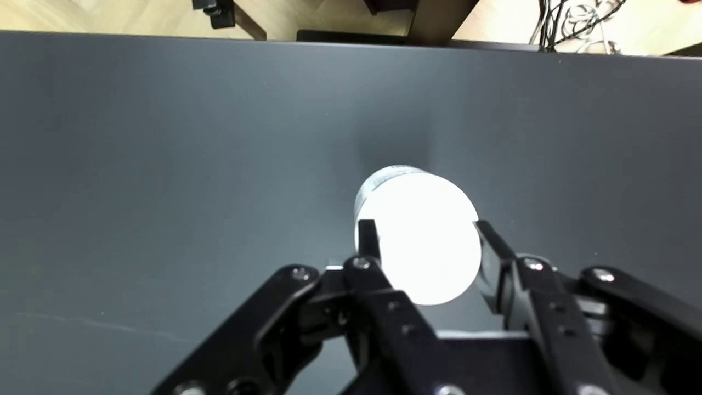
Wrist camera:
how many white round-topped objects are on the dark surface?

There is one.

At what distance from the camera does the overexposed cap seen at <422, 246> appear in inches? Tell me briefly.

Close to 6.8 in.

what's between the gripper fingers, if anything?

a cylindrical object with a bright white top

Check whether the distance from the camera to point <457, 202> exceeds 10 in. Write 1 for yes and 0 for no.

0

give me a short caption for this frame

Gripper around a white-topped cylinder

